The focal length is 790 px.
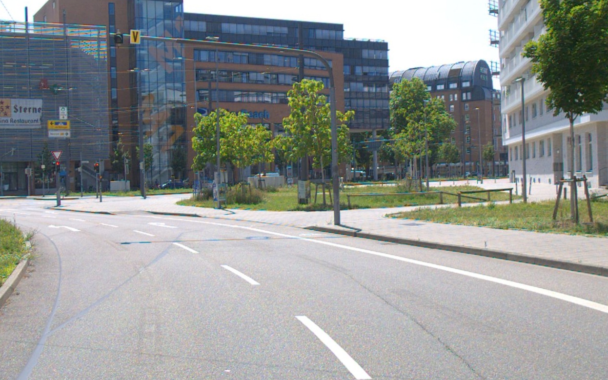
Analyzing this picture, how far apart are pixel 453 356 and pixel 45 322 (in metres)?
4.71

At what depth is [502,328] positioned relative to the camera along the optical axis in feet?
27.3

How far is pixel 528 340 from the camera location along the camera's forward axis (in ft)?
25.1

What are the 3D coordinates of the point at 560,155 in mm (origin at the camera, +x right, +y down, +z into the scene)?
(19575, -2512, 60654)

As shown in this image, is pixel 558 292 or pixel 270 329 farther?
pixel 558 292

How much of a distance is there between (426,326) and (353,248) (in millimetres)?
10303

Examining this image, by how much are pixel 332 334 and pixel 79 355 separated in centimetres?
250

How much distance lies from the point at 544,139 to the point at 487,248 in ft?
164

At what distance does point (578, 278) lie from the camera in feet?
40.3

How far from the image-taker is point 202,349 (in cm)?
740

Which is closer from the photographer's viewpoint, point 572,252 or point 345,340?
point 345,340

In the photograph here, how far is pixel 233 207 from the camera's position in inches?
1647

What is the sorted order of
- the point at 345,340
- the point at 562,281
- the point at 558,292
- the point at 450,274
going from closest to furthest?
the point at 345,340 → the point at 558,292 → the point at 562,281 → the point at 450,274

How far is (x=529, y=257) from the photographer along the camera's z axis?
14503 mm

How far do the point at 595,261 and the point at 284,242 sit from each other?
30.5ft

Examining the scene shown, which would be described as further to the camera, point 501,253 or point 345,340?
point 501,253

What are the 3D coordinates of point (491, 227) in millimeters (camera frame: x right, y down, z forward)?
(5034, 952, 21339)

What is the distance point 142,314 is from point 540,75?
45.5 ft

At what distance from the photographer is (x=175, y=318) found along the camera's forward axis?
9118 mm

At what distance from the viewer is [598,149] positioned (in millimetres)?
47292

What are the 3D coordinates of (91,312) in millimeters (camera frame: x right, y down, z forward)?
(-2594, 1429, 9593)

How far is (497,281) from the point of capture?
12.1 m

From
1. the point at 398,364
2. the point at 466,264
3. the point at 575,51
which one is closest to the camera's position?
the point at 398,364
